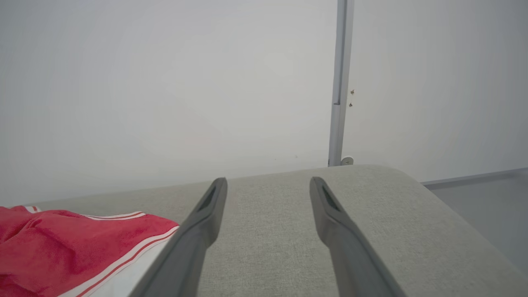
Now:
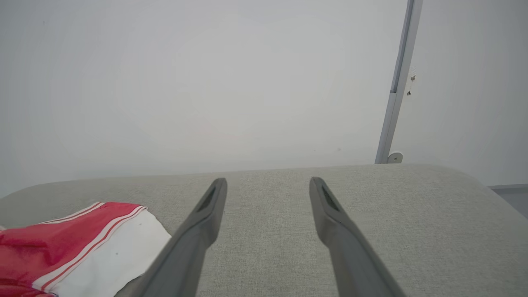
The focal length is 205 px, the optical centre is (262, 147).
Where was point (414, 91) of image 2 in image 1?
[354, 103]
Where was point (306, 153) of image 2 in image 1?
[266, 162]
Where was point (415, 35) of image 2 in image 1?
[348, 56]
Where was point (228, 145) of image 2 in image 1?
[192, 159]
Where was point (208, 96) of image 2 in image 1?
[169, 113]
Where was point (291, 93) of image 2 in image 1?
[247, 108]
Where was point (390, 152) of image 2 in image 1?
[342, 157]
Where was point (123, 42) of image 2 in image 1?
[83, 65]
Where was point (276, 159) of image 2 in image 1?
[240, 169]
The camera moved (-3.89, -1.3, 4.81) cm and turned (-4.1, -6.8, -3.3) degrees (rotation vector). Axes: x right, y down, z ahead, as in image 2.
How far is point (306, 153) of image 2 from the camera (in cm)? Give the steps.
Same point in image 1: (266, 162)
Lens distortion: small
Corrected for the turn = (266, 162) rotated by (4.1, 6.8, 3.3) degrees = (290, 148)
Shift in x = 290 − 306 = -16 px
Pixels from centre = 290 − 262 = 28 px
Depth = (focal length × move right − pixels from centre × move ahead) ÷ shift = (205 × (-3.89) − 28 × 4.81) ÷ (-16) = (-797.45 − 134.68) ÷ (-16) = -932.13 ÷ (-16) = 58.3 cm
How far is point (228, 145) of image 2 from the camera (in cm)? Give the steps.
Same point in image 1: (192, 159)
Lens distortion: small
Corrected for the turn = (192, 159) rotated by (4.1, 6.8, 3.3) degrees = (218, 141)
Shift in x = 218 − 228 = -10 px
Pixels from centre = 218 − 262 = -44 px
Depth = (focal length × move right − pixels from centre × move ahead) ÷ shift = (205 × (-3.89) − (-44) × 4.81) ÷ (-10) = (-797.45 − (-211.64)) ÷ (-10) = -585.81 ÷ (-10) = 58.6 cm
